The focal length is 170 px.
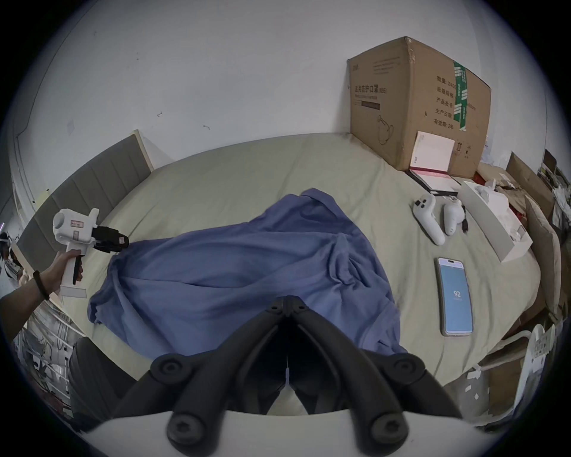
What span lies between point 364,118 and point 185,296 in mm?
993

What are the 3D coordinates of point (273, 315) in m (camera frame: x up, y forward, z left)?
(-0.047, 0.083, 0.006)

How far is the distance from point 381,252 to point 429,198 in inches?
7.81

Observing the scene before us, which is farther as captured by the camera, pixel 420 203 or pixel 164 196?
pixel 164 196

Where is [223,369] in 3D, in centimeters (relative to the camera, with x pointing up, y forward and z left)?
(-5.0, 4.3, 2.2)

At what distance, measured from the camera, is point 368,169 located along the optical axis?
0.502 metres

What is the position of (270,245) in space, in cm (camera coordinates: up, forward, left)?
(-2.9, 28.3, 2.6)

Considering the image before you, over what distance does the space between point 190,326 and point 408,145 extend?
749mm

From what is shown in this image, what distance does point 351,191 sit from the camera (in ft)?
1.349

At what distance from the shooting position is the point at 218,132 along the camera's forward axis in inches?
36.96

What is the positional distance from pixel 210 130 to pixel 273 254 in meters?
1.061

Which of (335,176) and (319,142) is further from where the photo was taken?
(319,142)

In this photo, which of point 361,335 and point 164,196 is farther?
point 164,196

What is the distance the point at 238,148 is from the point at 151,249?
745mm

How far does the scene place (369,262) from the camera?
23.9 cm

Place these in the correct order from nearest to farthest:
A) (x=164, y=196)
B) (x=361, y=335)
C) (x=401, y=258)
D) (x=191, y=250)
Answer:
1. (x=361, y=335)
2. (x=401, y=258)
3. (x=191, y=250)
4. (x=164, y=196)

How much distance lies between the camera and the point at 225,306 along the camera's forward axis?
214 mm

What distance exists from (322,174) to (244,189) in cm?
24.1

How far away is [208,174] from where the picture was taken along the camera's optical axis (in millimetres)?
629

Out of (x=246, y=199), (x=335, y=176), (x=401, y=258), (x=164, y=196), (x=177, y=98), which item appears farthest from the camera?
(x=177, y=98)

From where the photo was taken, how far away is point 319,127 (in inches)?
36.88

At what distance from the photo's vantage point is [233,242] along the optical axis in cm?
30.2

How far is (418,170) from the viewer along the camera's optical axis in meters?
0.470
